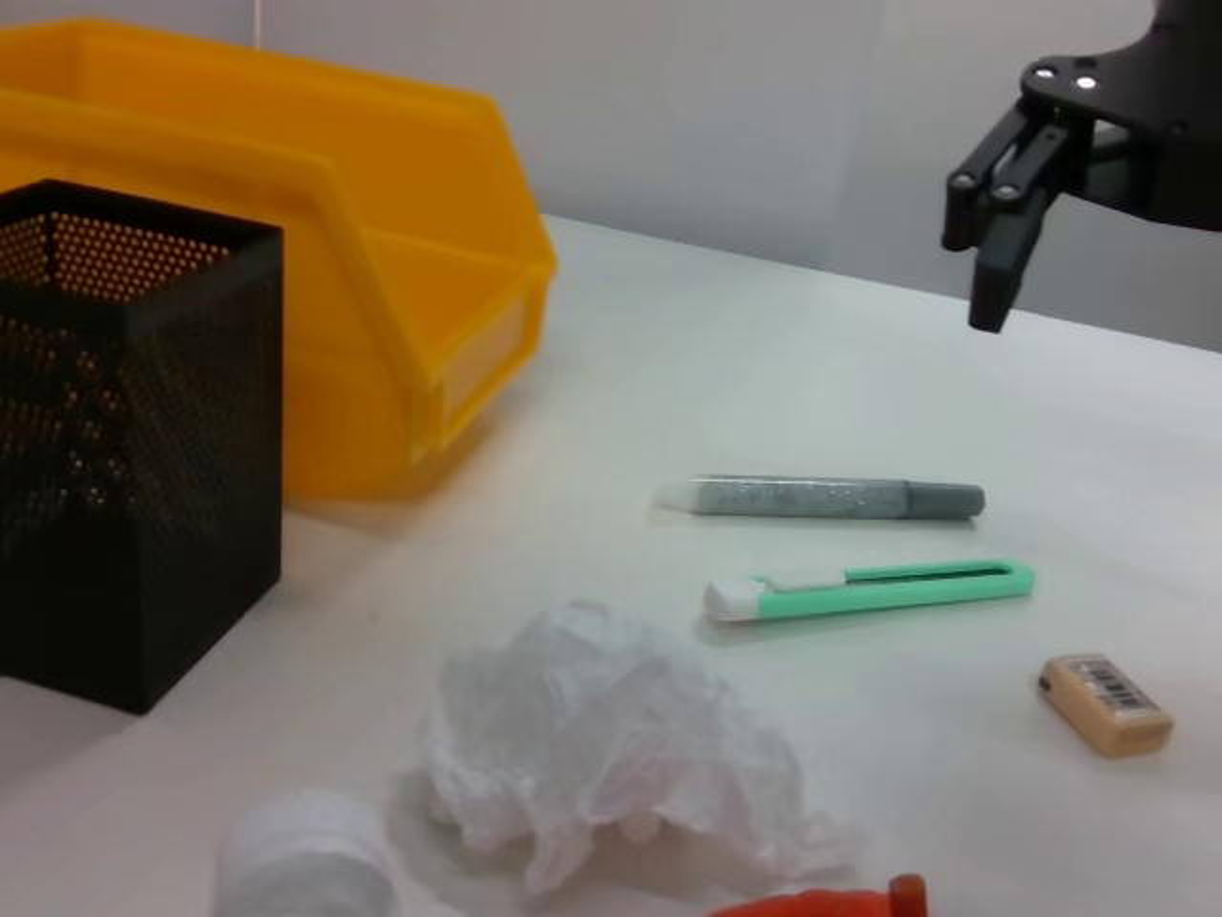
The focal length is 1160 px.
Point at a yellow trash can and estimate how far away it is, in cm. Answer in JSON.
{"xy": [392, 182], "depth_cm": 46.6}
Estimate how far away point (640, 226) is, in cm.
79.1
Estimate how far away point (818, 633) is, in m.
0.367
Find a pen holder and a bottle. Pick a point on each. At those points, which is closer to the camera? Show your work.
Pen holder: at (142, 306), depth: about 25.2 cm
Bottle: at (308, 854), depth: about 20.7 cm
Comparison: 20.7 < 25.2
Closer: bottle
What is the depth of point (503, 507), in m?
0.413
